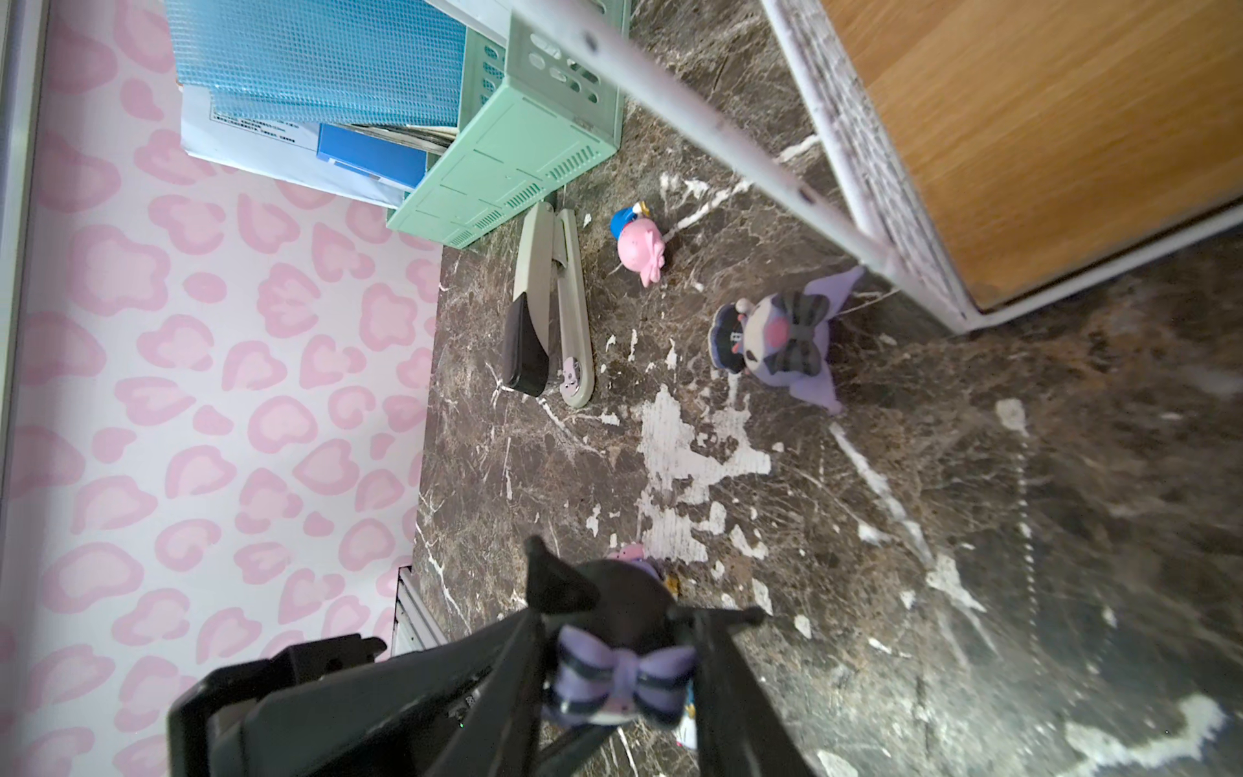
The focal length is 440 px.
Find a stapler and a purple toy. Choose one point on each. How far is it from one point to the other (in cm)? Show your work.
Stapler: pixel (550, 230), depth ≈ 34.0 cm
Purple toy: pixel (770, 338), depth ≈ 17.5 cm
Offset in the image plane ≈ 14.9 cm
Depth offset = 34.0 - 17.5 = 16.5 cm
Straight-line distance = √(offset in the image plane² + depth offset²) = √(14.9² + 16.5²) = 22.2 cm
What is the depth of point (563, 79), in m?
0.287
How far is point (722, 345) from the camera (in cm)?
20.2
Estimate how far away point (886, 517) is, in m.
0.168
